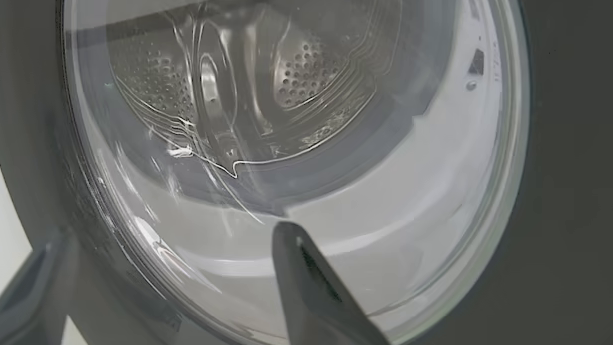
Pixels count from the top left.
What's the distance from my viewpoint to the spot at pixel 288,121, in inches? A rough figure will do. The range from the camera to the spot at pixel 288,121 is 19 in.
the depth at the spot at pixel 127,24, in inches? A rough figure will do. The spot at pixel 127,24 lies at roughly 15 in from the camera.
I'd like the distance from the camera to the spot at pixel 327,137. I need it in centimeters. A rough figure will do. The spot at pixel 327,137 is at a depth of 50 cm.
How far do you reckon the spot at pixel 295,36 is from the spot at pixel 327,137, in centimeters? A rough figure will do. In the real scene, the spot at pixel 295,36 and the spot at pixel 327,137 are separated by 10 cm, point to point.
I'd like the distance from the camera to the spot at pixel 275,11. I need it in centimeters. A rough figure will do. The estimated depth of the spot at pixel 275,11 from the camera is 44 cm.
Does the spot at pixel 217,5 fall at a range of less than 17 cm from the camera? Nope
